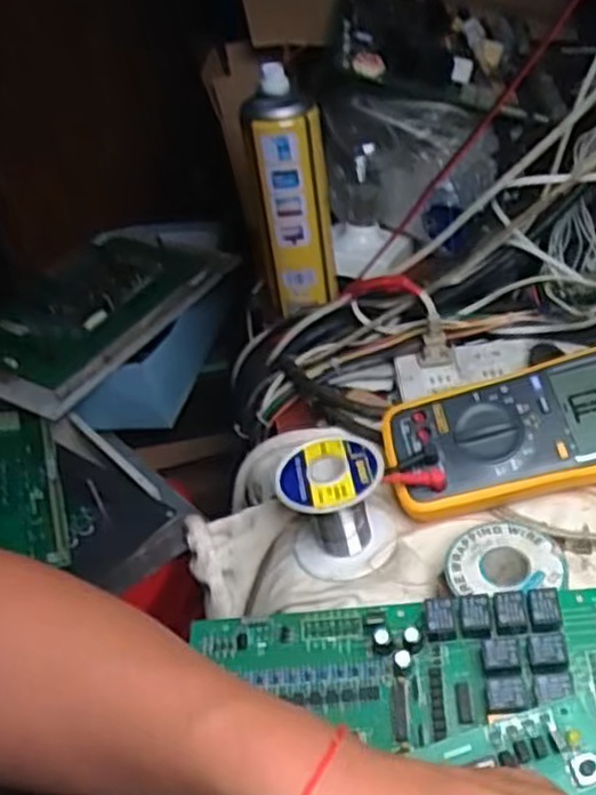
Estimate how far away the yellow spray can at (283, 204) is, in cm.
69.3
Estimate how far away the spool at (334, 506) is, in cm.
49.0
